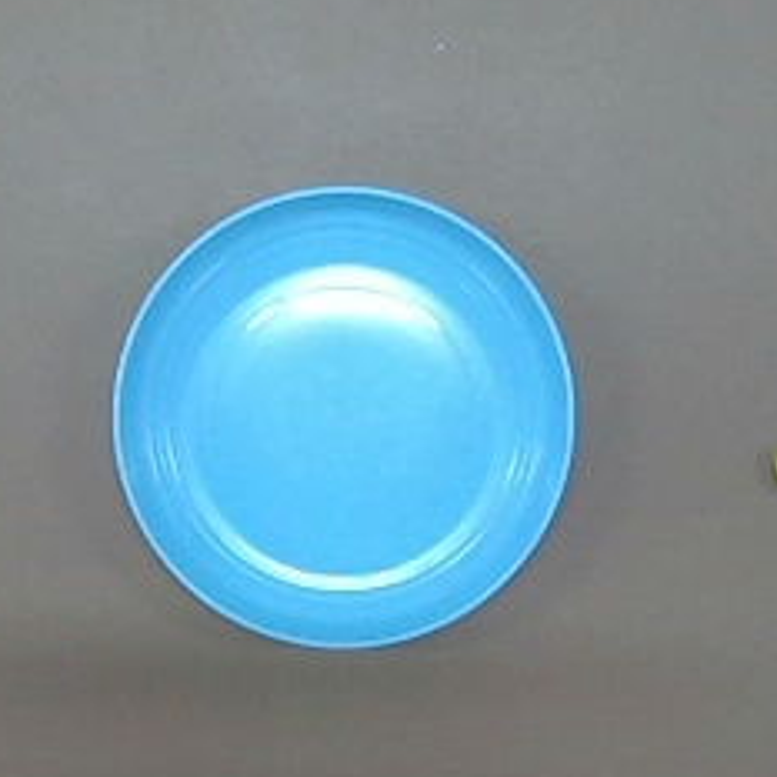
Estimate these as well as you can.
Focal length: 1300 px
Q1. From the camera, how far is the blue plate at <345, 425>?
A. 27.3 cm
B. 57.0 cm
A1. B.

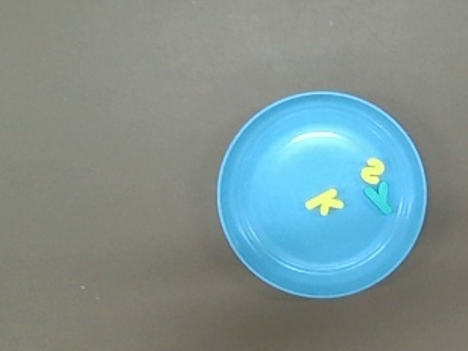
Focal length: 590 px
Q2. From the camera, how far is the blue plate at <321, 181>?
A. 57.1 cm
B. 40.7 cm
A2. A.

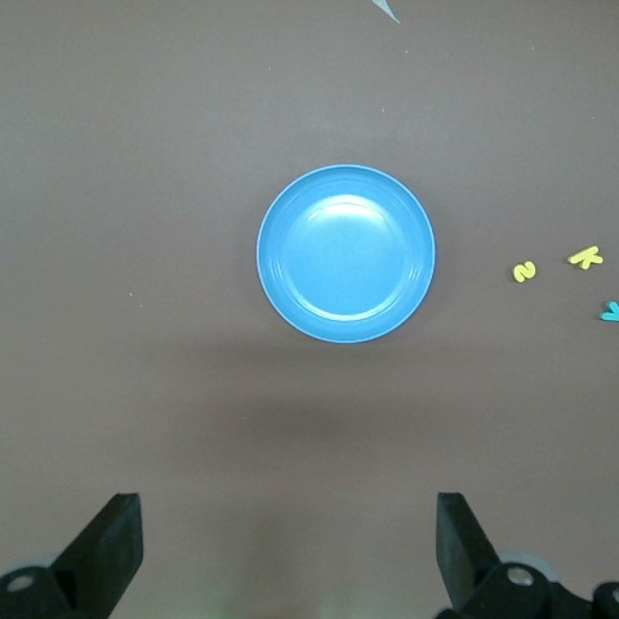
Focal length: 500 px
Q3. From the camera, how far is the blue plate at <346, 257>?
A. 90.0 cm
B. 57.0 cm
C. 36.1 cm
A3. B.

